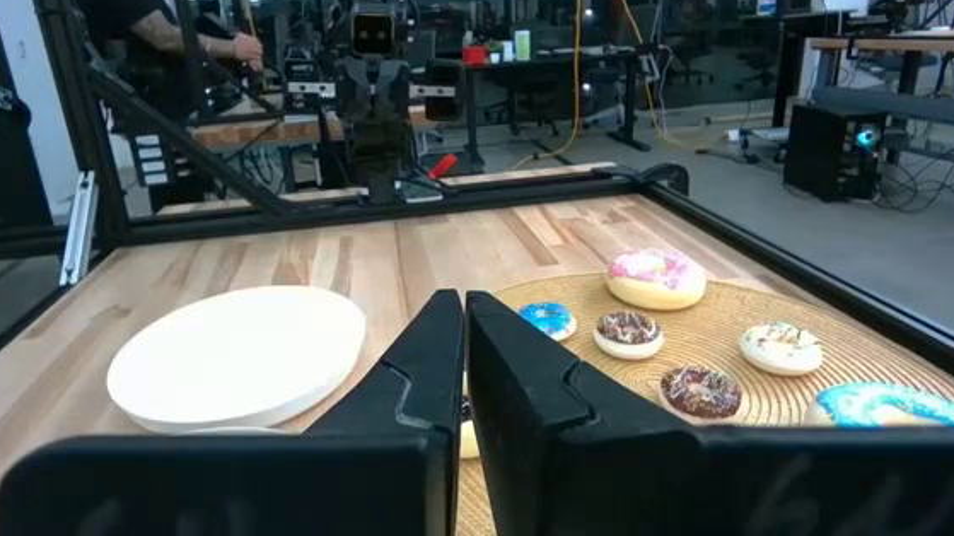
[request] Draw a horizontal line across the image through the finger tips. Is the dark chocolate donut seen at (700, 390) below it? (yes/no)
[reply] Yes.
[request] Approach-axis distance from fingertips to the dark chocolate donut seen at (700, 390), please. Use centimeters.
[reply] 19.1 cm.
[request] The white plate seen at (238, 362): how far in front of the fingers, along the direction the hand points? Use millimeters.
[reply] 282 mm.
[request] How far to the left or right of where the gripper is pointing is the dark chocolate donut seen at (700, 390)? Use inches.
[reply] 6.5 in right.
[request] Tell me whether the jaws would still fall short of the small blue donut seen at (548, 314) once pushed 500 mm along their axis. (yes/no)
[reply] No.
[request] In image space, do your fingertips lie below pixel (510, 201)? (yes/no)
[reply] Yes.
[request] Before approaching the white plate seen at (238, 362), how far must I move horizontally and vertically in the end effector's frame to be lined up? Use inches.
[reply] 6.2 in left / 7.9 in down.
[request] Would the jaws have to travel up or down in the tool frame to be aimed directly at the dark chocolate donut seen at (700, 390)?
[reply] Down.
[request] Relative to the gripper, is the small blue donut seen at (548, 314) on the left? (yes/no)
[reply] No.
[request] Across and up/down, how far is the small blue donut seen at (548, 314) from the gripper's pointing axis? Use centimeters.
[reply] 9.4 cm right / 17.2 cm down.
